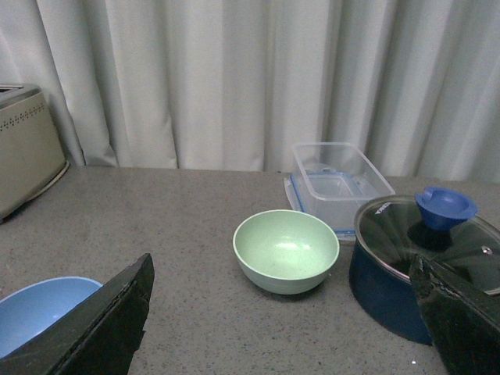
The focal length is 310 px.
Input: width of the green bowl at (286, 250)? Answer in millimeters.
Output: roughly 131 millimeters
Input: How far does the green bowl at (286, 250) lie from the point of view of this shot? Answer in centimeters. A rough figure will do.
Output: roughly 45 centimeters
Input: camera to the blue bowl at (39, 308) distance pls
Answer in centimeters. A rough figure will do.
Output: roughly 34 centimeters
